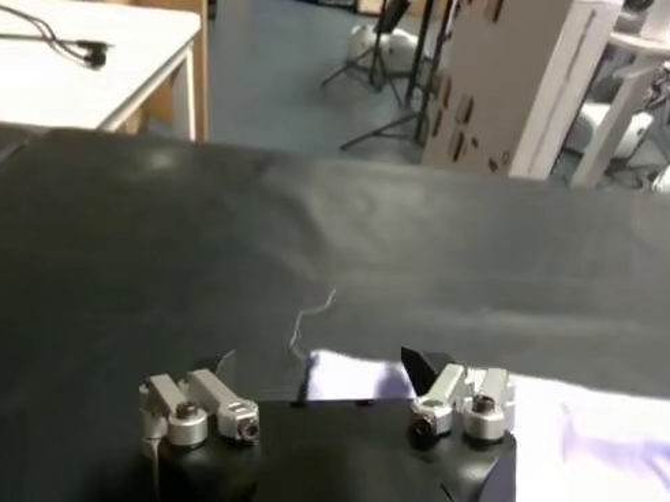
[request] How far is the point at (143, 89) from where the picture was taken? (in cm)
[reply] approx. 60.9 centimetres
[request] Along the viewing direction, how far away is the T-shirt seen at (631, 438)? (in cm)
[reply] approx. 21.9 centimetres
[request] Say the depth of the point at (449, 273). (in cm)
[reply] approx. 30.5 centimetres
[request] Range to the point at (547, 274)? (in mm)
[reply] approx. 319 millimetres
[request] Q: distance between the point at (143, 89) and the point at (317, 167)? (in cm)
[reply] approx. 36.5 centimetres
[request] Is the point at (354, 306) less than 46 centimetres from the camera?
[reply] yes
